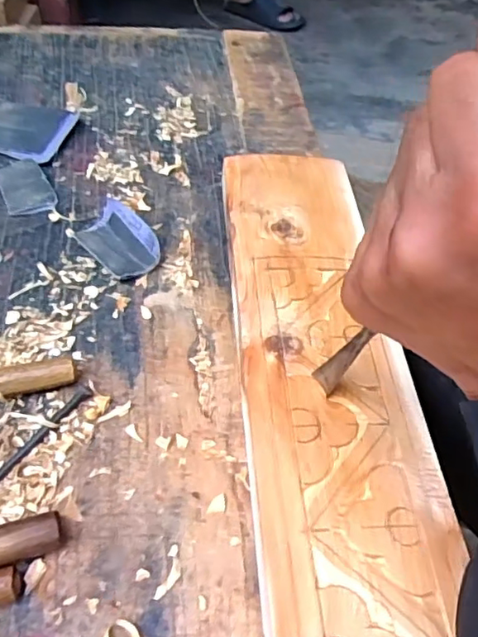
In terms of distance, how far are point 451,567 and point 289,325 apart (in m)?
0.155

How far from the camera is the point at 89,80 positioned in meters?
0.581

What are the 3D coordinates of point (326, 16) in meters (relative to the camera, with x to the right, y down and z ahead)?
(0.275, -0.952, 1.834)

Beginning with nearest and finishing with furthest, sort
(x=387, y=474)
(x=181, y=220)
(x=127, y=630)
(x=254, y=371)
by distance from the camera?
(x=127, y=630)
(x=387, y=474)
(x=254, y=371)
(x=181, y=220)

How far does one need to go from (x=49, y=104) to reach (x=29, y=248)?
19.4 centimetres

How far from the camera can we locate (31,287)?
1.332ft

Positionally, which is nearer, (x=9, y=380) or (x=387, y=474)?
(x=387, y=474)

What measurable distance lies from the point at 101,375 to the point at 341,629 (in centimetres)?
19.2

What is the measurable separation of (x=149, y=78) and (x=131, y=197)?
0.188 m

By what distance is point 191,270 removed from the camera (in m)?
0.425

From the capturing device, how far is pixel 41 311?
0.392m

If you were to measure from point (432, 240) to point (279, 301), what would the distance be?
0.206m

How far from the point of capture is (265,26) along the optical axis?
1.808 meters

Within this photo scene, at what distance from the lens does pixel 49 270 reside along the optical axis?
0.416 meters

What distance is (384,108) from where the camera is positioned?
1.485m

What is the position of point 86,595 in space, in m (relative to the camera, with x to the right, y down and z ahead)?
(-0.071, 0.129, 0.285)

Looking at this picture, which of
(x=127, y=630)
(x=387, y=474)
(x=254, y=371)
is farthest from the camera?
(x=254, y=371)

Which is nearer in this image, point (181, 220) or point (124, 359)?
point (124, 359)

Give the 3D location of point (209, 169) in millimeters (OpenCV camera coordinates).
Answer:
(-25, -127, 502)

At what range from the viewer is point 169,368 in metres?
0.369

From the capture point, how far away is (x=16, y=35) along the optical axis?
0.632m

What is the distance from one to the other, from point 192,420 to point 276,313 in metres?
0.082

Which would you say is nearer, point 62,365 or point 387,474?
point 387,474
